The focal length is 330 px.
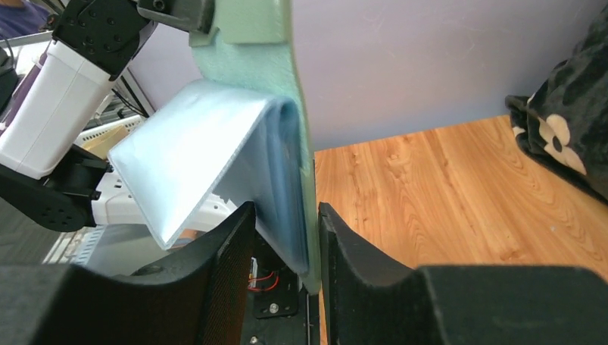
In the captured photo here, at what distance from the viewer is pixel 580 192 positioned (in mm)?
511

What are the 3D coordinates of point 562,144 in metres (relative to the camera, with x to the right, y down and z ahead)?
(0.387, -0.042, 0.488)

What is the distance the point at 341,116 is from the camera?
0.72 meters

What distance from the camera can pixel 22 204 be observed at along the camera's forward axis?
0.36 m

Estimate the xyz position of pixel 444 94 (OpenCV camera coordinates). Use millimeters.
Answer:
(297, -164, 685)

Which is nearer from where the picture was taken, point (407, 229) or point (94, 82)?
point (94, 82)

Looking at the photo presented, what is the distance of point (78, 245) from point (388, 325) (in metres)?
0.85

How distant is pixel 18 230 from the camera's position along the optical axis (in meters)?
2.23

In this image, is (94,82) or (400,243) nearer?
(94,82)

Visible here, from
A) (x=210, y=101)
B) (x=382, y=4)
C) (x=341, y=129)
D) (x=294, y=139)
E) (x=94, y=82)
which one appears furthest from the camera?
(x=341, y=129)

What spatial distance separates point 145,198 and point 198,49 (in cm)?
7.8

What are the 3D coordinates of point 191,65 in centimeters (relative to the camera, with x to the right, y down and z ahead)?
(-22.3, -21.3, 64.1)

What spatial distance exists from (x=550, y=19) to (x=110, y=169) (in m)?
0.78

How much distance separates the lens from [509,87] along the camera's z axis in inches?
26.61

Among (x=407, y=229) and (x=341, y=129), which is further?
(x=341, y=129)

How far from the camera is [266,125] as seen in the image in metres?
0.11

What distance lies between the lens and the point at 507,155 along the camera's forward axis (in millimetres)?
601

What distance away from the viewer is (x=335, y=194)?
0.64 m

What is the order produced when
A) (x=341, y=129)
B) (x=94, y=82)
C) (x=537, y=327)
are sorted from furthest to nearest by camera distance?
(x=341, y=129) > (x=94, y=82) > (x=537, y=327)

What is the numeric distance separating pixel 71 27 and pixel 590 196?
0.69m

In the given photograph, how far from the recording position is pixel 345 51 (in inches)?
24.72

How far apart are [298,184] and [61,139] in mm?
336

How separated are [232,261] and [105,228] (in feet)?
2.54
